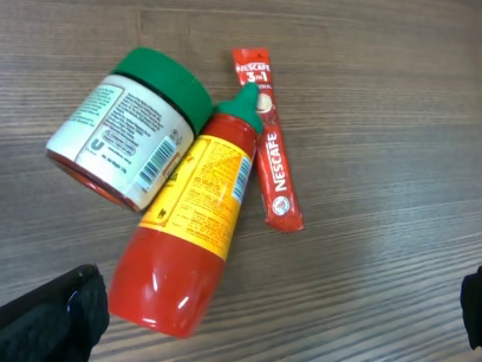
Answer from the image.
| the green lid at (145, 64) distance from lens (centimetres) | 23 |
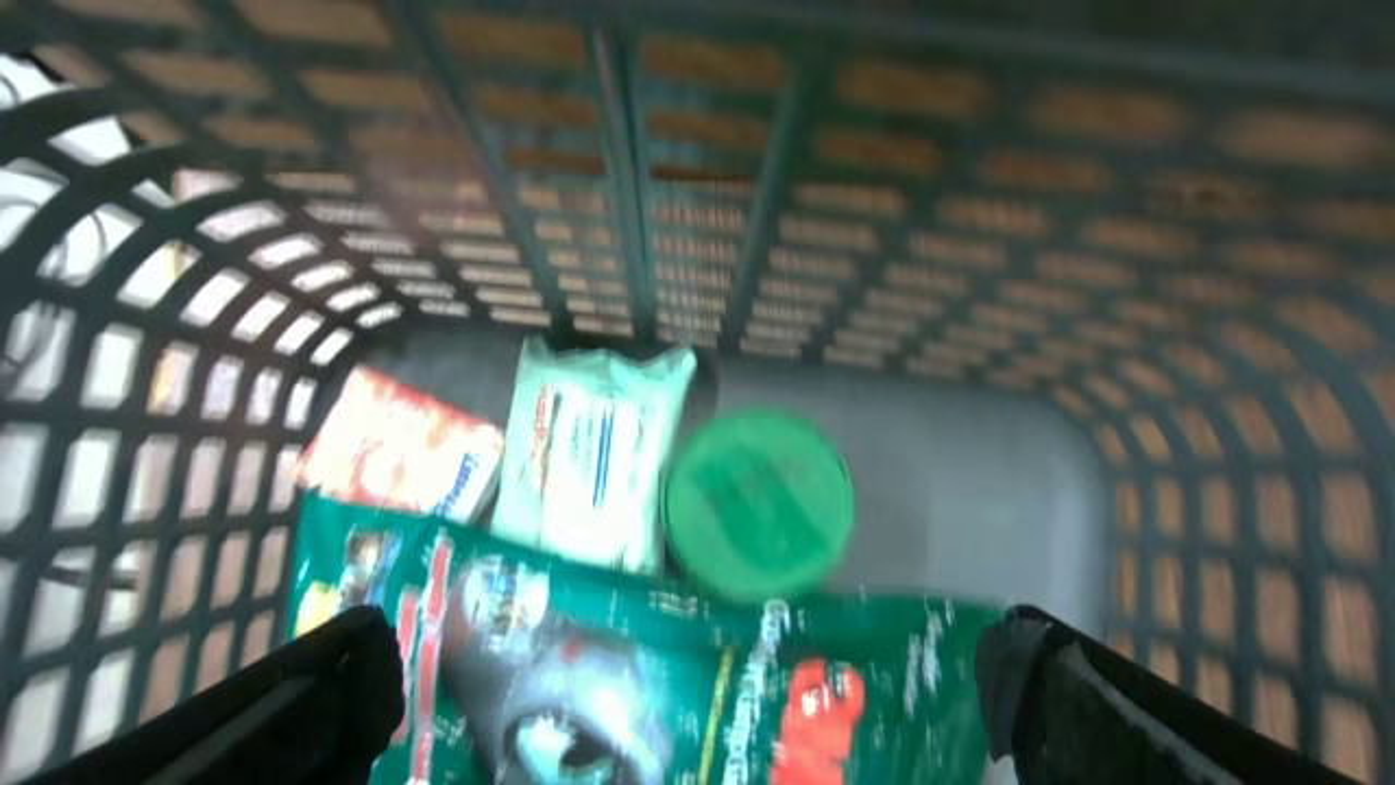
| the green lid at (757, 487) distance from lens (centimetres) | 24 |
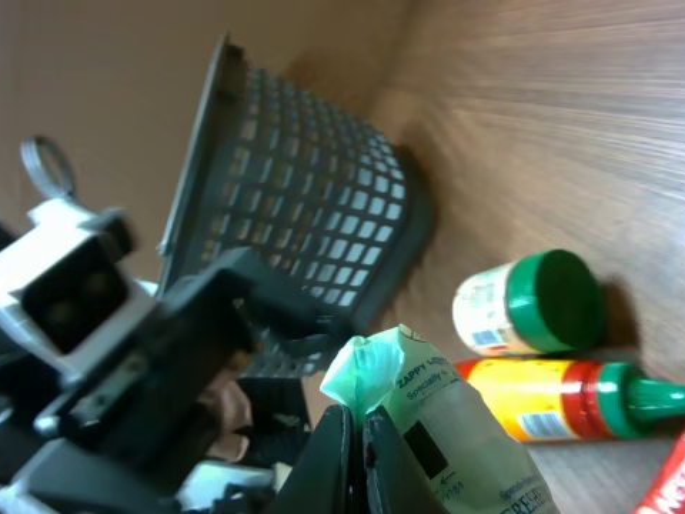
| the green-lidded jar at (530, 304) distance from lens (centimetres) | 29 |
